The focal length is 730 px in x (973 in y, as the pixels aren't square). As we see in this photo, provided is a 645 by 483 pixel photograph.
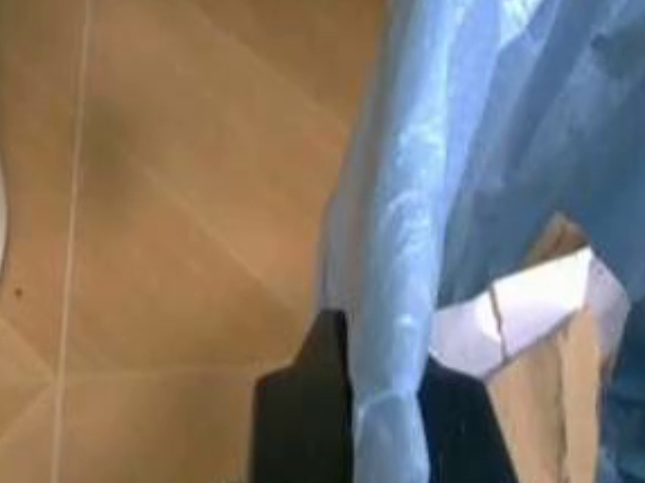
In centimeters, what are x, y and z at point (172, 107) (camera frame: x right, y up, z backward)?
(-12.7, 8.3, -62.7)

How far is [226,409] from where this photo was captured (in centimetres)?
49.6

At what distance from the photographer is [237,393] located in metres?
0.505

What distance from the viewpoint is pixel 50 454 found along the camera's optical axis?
464 millimetres

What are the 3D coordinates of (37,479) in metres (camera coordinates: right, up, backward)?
(-0.185, -0.115, -0.455)

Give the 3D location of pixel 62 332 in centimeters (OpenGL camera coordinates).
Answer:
(-18.5, -4.9, -51.0)

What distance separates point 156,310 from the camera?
1.737 ft

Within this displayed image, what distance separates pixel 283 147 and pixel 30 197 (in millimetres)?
203

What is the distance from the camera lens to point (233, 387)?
506mm

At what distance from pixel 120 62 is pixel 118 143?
0.234 feet

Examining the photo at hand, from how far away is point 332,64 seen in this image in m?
0.671

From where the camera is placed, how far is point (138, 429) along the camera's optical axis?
0.481 meters

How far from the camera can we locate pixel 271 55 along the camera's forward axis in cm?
67.0

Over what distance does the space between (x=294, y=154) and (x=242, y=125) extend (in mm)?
49

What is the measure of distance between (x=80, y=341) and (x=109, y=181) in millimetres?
114

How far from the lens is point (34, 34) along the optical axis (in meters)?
0.647
